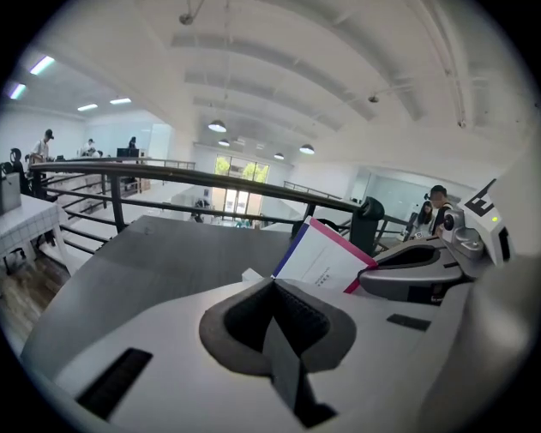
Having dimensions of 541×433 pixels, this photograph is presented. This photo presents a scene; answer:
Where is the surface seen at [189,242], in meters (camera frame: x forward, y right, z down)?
(0.495, -0.345, 0.110)

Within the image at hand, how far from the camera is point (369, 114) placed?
8.505ft

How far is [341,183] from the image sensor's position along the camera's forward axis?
13.773 ft

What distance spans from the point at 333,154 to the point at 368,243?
4.553 metres

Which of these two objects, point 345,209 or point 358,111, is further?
point 358,111

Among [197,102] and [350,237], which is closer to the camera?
[350,237]

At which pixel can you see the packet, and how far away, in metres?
(326, 259), 0.144 metres

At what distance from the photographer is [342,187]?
13.666ft

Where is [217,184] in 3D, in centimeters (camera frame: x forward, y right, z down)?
(72.0, -31.3, -18.6)

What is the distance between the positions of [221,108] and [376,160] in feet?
18.315

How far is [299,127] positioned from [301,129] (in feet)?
0.653

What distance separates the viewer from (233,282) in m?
0.373

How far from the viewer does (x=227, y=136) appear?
5.223 meters

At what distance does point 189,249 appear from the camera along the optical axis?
17.95 inches

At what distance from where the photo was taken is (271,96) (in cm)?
313.7

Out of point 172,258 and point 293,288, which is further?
point 172,258

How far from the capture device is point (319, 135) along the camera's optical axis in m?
4.782

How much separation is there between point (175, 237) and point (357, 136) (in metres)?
5.168
